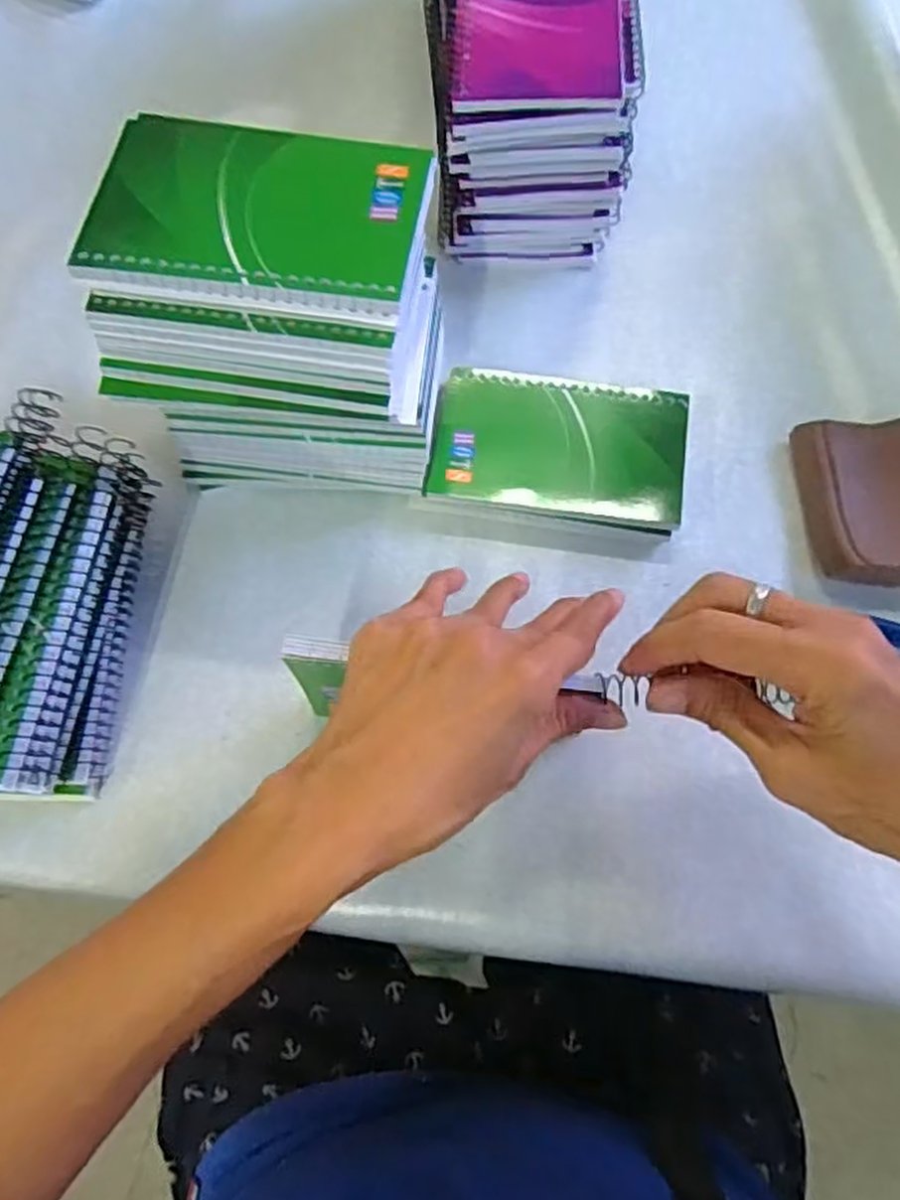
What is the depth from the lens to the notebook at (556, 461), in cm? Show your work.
Opposite edges: (433, 431), (685, 466)
Physical span parallel to the image plane: about 13.6 cm
Span in pixels = sqrt((685 - 433)^2 + (466 - 431)^2) = 254 px
Focal length: about 780 px
Depth = focal length * physical span / span in pixels = 780 * 13.6 / 254 = 41.8 cm
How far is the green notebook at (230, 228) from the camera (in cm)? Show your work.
Opposite edges: (94, 196), (426, 240)
Physical span parallel to the image plane: about 13.4 cm
Span in pixels = sqrt((426 - 94)^2 + (240 - 196)^2) = 335 px
Depth = focal length * physical span / span in pixels = 780 * 13.4 / 335 = 31.2 cm
